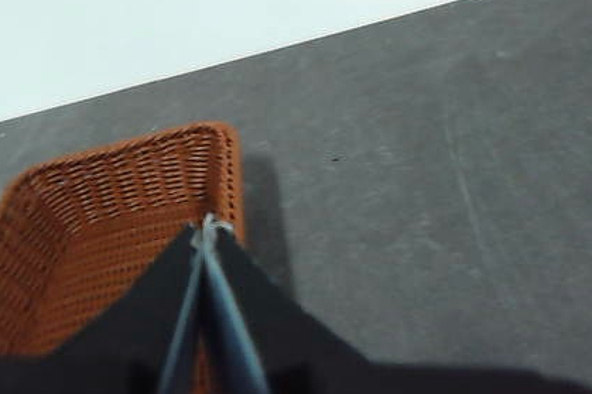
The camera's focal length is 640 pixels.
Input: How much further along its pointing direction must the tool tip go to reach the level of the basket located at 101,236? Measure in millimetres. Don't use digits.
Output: Three hundred twenty-three millimetres.
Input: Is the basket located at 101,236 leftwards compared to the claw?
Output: Yes.
